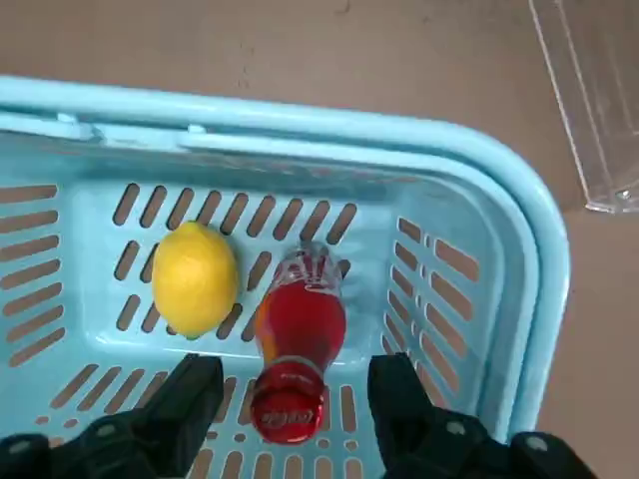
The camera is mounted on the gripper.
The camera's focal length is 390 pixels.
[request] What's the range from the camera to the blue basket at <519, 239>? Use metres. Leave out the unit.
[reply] 0.140
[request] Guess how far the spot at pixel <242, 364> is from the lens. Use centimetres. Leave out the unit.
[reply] 33.5
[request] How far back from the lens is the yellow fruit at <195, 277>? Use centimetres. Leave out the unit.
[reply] 26.4
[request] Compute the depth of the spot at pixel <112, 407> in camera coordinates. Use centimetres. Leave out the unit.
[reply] 27.7
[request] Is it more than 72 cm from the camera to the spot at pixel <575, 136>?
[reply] no
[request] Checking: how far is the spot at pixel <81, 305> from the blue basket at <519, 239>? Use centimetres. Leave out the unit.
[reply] 33.5
